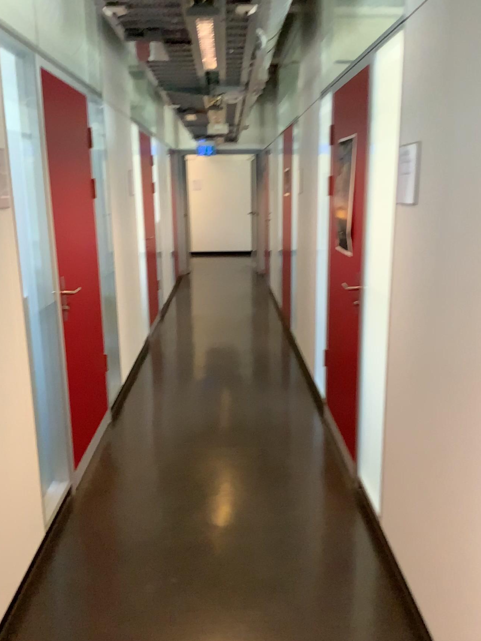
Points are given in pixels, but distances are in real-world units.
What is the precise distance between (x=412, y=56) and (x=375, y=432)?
1466 mm

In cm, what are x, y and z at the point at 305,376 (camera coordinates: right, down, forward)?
(54, 46, 492)

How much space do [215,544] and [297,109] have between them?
3517mm

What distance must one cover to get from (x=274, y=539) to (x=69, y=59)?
3022 millimetres

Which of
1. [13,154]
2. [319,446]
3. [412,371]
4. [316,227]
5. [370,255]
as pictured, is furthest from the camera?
[316,227]

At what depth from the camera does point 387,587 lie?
7.75ft

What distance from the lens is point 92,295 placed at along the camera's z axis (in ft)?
12.4

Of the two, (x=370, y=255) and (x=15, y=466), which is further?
(x=370, y=255)

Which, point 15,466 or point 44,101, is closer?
point 15,466

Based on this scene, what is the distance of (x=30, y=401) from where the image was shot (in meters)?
2.46

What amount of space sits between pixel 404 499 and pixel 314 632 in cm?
58

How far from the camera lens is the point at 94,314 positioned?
384 centimetres

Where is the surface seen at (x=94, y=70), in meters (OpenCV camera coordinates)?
(-1.03, -1.76, 4.22)

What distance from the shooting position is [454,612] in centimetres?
173

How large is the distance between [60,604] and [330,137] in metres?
2.67

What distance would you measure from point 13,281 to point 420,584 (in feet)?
6.01

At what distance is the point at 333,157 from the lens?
3331 millimetres

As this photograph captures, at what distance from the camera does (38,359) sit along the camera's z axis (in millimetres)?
2879

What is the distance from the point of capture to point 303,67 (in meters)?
4.56

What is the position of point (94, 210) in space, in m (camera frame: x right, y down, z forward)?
(-0.95, -0.71, 3.89)

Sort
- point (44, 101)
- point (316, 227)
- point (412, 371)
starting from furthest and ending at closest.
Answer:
point (316, 227) → point (44, 101) → point (412, 371)

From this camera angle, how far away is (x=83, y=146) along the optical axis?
11.8 feet

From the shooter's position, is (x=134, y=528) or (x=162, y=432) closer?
(x=134, y=528)
